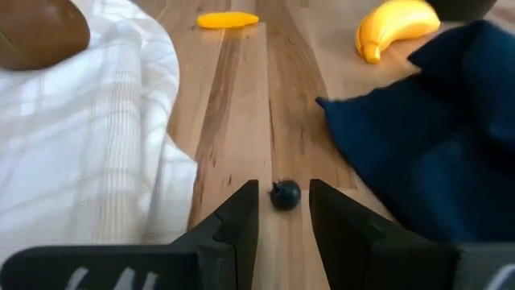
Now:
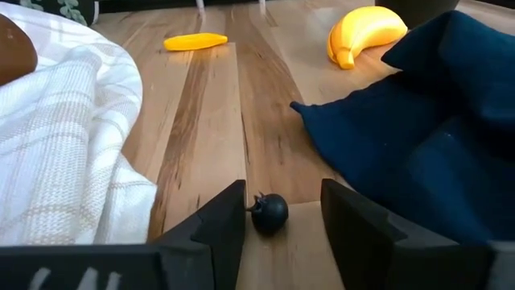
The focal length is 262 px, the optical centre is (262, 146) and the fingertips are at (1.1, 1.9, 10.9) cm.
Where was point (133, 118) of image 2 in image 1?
[173, 98]
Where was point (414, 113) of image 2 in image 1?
[429, 118]
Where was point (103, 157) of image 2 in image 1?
[154, 134]
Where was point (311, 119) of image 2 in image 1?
[333, 115]
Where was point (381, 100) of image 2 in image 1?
[401, 100]
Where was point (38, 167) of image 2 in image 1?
[106, 140]
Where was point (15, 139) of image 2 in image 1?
[85, 113]
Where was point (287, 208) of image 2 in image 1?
[300, 194]
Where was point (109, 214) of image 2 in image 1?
[160, 183]
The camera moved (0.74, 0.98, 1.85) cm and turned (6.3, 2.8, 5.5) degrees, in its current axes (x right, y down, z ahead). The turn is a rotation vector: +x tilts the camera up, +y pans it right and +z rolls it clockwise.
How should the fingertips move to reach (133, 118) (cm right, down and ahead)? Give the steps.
Match in image 1: (173, 98)
Lens distortion: small
With the camera's turn undone = (173, 98) rotated by (-6.3, -2.8, -5.5) degrees = (157, 136)
Shift in x = 157 - 133 = 24 px
Pixels from centre = 157 - 262 = -105 px
Depth = (focal length × move right - pixels from centre × move ahead) / shift = (262 × 0.74 - (-105) × 1.85) / 24 = (193.88 - (-194.25)) / 24 = 388.13 / 24 = 16.2 cm
Right of the camera = (x - centre x) × depth / focal length = (133 - 262) × 16.2 / 262 = -8.0 cm
Down from the camera = (y - centre y) × depth / focal length = (118 - 146) × 16.2 / 262 = -1.7 cm
Offset = (right, down, depth) - fingertips = (-8.0, -1.7, 16.2) - (1.1, 1.9, 10.9) = (-9.1, -3.6, 5.3) cm
Between the fingers? no
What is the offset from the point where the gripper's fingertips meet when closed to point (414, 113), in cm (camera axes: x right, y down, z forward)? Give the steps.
Match in image 1: (429, 118)
Lens distortion: small
With the camera's turn undone = (429, 118) rotated by (-6.3, -2.8, -5.5) degrees = (408, 133)
Shift in y = 133 - 113 = 20 px
Pixels from centre = 133 - 146 = -13 px
Depth = (focal length × move down - pixels from centre × move ahead) / shift = (262 × 0.98 - (-13) × 1.85) / 20 = (256.76 - (-24.05)) / 20 = 280.81 / 20 = 14.0 cm
Right of the camera = (x - centre x) × depth / focal length = (414 - 262) × 14.0 / 262 = 8.1 cm
Down from the camera = (y - centre y) × depth / focal length = (113 - 146) × 14.0 / 262 = -1.8 cm
Offset = (right, down, depth) - fingertips = (8.1, -1.8, 14.0) - (1.1, 1.9, 10.9) = (7.0, -3.7, 3.1) cm
Between the fingers? no
